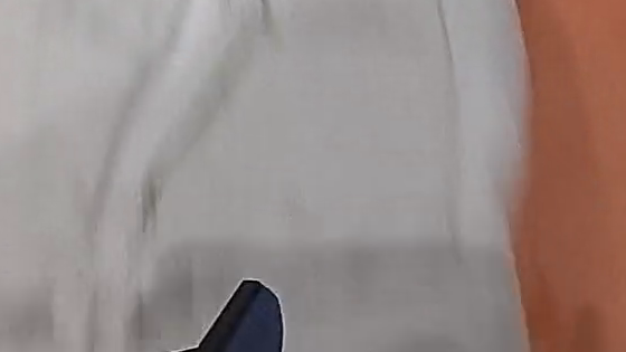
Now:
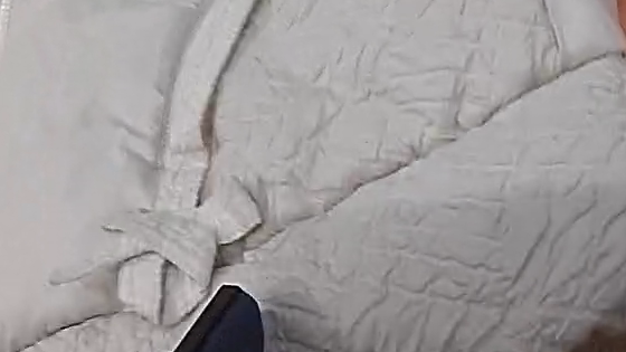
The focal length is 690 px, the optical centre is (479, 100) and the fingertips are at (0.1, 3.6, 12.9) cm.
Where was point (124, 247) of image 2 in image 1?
[56, 270]
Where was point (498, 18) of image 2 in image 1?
[410, 181]
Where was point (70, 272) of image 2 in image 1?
[2, 276]
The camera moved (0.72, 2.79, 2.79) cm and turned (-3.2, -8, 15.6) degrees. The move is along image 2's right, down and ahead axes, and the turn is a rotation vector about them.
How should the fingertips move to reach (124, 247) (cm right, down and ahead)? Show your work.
Match in image 1: (56, 270)
Lens distortion: too large to triangulate
Estimated depth ≈ 14.6 cm
Right of the camera ≈ -8.5 cm
Down from the camera ≈ 3.5 cm
From the fingertips = (right, down, depth) - fingertips = (-8.5, 3.5, 14.6) - (0.1, 3.6, 12.9) = (-8.6, -0.1, 1.7) cm
Between the fingers? no
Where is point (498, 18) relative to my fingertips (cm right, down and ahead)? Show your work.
Match in image 1: (410, 181)
Lens distortion: small
Without the rotation = (410, 181) rotated by (3.2, 8, -15.6) degrees = (524, 145)
Disparity in y = 145 - 18 = 127 px
Pixels from centre = 145 - 100 = 45 px
Depth = (focal length * move down - pixels from centre * move ahead) / disparity = (690 * 2.79 - 45 * 2.79) / 127 = (1925.1 - 125.55) / 127 = 1799.55 / 127 = 14.2 cm
Right of the camera = (x - centre x) * depth / focal length = (498 - 479) * 14.2 / 690 = 0.4 cm
Down from the camera = (y - centre y) * depth / focal length = (18 - 100) * 14.2 / 690 = -1.7 cm
From the fingertips = (right, down, depth) - fingertips = (0.4, -1.7, 14.2) - (0.1, 3.6, 12.9) = (0.3, -5.3, 1.3) cm
Between the fingers? no
